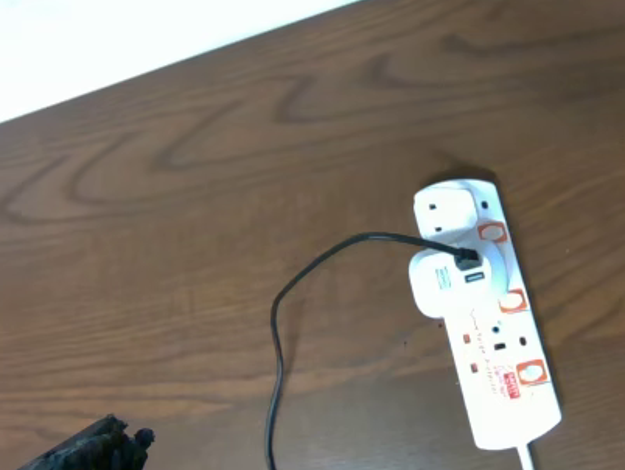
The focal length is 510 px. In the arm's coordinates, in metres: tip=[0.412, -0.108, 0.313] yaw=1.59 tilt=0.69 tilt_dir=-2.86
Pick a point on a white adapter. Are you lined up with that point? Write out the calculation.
White adapter: pixel (471, 293)
Where the gripper would land, going straight down: (452, 396)
Gap right in the picture ≈ 0.019 m
Gap up in the picture ≈ 0.073 m
Picture right, in the arm's axes = (cos(yaw), sin(yaw)) = (cos(1.59), sin(1.59)) = (-0.019, 1.000)
Picture up, in the arm's axes = (-sin(yaw), cos(yaw)) = (-1.000, -0.019)
Move = gap right × picture right + gap up × picture up = 0.019 × (-0.019, 1.000) + 0.073 × (-1.000, -0.019) = (-0.073, 0.018) m
Target = tip + move = (0.412, -0.108) + (-0.073, 0.018) = (0.339, -0.090) m
Length of the move = √((-0.073)² + 0.018²) = 0.075 m
Lined up (within 0.02 m)? 0.075 ≥ 0.02, so no
